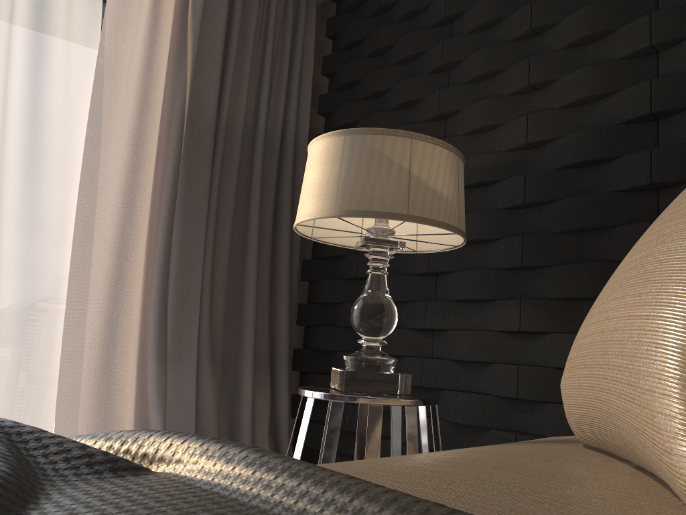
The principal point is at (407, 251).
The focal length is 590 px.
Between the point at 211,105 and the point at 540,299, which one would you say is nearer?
the point at 540,299

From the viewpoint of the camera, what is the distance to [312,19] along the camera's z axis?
2.97 metres

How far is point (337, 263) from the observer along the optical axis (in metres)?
2.55

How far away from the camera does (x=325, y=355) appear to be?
2.50m

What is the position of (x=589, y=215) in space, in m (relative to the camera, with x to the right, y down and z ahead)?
(0.52, -0.10, 1.68)

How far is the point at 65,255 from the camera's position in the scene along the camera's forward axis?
2008 mm

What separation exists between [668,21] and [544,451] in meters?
1.41

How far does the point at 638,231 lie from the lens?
61.8 inches

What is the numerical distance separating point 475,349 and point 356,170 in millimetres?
778

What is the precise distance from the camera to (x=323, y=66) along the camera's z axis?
9.30 feet

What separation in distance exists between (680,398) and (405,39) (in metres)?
2.30

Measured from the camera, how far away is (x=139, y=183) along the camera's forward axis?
2154 millimetres

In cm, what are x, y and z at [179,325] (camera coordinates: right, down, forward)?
(-87, 28, 223)

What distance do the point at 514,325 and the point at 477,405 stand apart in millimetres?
284

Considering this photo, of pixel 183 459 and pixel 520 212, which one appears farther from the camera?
pixel 520 212

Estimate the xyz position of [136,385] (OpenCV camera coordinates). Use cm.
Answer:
(-98, 49, 213)

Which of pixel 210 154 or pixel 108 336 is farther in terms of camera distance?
pixel 210 154

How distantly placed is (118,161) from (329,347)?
1.07 metres

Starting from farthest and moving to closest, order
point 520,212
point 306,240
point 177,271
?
point 306,240 > point 177,271 > point 520,212

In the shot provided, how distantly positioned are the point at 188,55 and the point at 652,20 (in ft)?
5.58

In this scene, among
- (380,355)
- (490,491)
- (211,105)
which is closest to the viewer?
(490,491)

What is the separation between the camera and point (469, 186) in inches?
81.0

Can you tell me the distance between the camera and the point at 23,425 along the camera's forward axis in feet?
1.14
